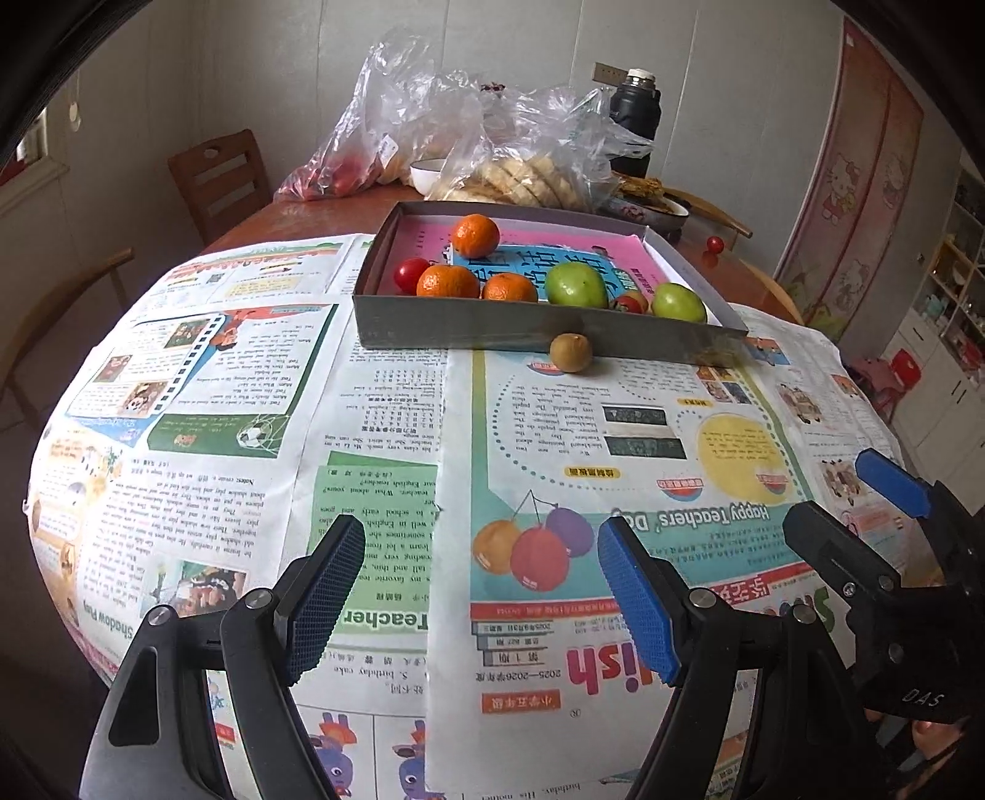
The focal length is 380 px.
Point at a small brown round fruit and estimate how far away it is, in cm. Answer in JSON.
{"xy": [569, 348], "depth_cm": 23.1}
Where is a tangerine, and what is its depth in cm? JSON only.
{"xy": [477, 234], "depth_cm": 30.6}
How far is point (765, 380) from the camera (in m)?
0.278
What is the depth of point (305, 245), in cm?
36.5
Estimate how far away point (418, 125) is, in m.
0.439
